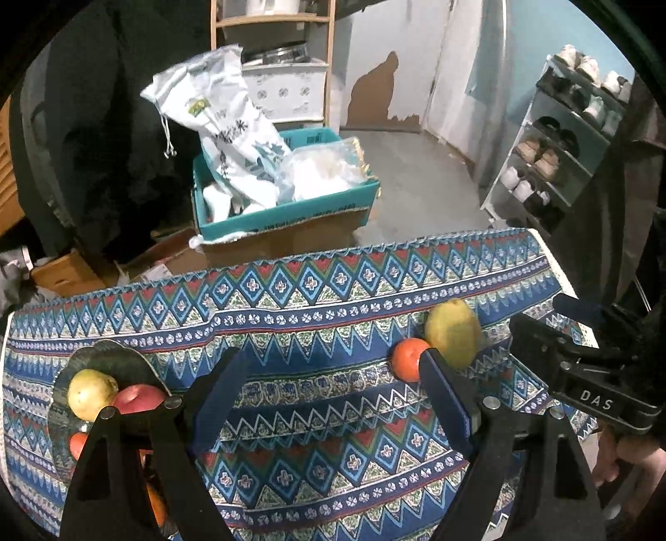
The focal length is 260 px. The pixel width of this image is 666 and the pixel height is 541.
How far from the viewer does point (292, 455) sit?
19.2 centimetres

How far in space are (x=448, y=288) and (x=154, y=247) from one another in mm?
723

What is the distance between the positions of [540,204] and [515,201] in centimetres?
15.0

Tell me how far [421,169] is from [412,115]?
59.1 cm

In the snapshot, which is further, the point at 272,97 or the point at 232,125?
the point at 272,97

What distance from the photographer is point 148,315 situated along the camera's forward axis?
0.859 feet

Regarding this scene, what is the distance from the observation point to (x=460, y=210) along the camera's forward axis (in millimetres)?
1060

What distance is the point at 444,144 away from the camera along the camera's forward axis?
4.759 feet

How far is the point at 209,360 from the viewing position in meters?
0.244

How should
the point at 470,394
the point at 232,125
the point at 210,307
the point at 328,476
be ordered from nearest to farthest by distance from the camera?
the point at 470,394, the point at 328,476, the point at 210,307, the point at 232,125

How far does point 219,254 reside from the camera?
43.8cm

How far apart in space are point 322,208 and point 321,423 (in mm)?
360

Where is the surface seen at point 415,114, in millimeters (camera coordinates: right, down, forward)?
(587, -1159, 1437)

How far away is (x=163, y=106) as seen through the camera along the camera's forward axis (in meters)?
0.265

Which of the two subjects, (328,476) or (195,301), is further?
(195,301)

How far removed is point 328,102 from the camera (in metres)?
0.557

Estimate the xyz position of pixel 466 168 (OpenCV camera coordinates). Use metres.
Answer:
(0.852, -0.705, 1.332)
